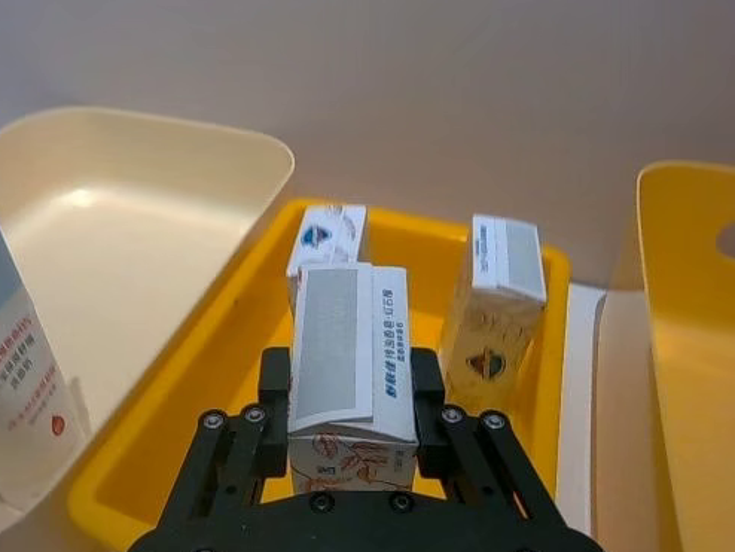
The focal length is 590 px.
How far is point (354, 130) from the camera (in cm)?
42.7
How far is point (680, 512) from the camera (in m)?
0.171
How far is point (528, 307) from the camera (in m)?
0.274
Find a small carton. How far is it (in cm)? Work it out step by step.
Position in the image: (351, 430)
Edge pixels: (292, 377), (409, 377)
Size in the image = 409 - 292 = 117 px
Real size ≈ 3.2 cm
Distance = focal length × real size / size in the image = 590 × 3.2 / 117 = 16.1 cm
